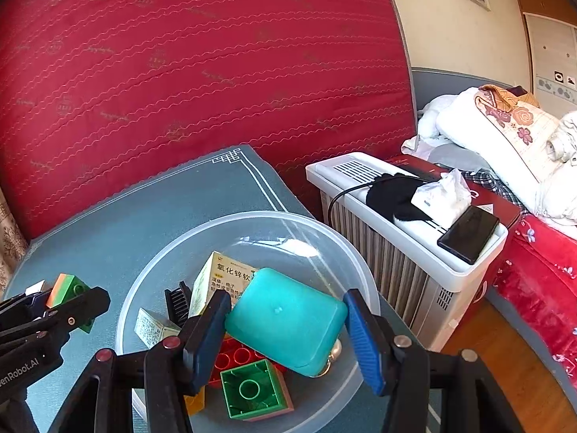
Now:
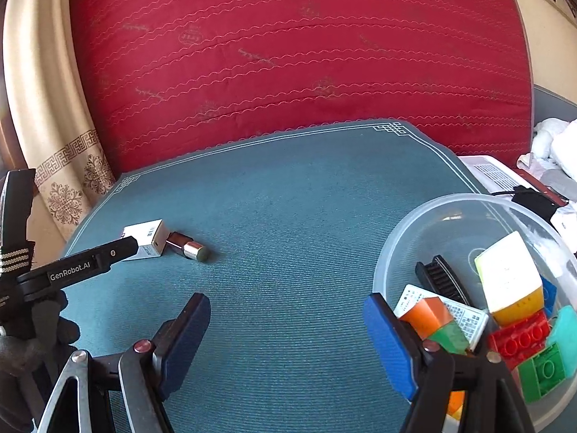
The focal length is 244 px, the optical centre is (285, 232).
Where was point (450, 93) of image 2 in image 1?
[305, 102]
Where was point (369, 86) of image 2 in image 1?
[216, 119]
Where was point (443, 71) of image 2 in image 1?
[294, 82]
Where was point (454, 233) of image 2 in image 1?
hidden
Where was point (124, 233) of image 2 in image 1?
[26, 294]
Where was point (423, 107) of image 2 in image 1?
[276, 124]
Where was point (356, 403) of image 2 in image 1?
hidden
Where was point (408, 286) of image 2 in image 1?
[140, 310]
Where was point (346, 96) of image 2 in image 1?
[195, 133]
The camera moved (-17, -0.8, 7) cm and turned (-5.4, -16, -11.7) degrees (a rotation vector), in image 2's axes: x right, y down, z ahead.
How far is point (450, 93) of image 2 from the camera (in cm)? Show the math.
Same point in image 1: (305, 102)
Lens distortion: too large to triangulate
Depth ≈ 51.8 cm
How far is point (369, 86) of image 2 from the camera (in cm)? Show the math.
Same point in image 1: (216, 119)
Lens distortion: too large to triangulate
Depth ≈ 53.1 cm
